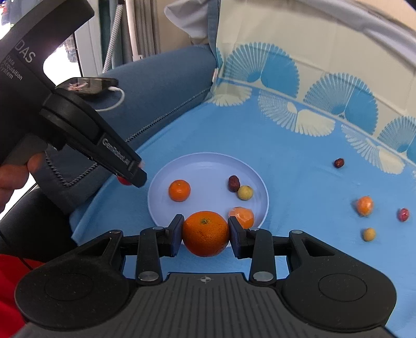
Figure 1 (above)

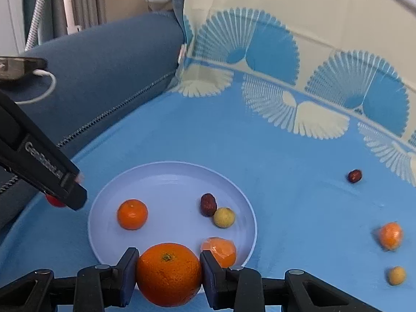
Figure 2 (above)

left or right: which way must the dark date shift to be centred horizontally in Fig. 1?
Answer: left
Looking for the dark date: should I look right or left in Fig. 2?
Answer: right
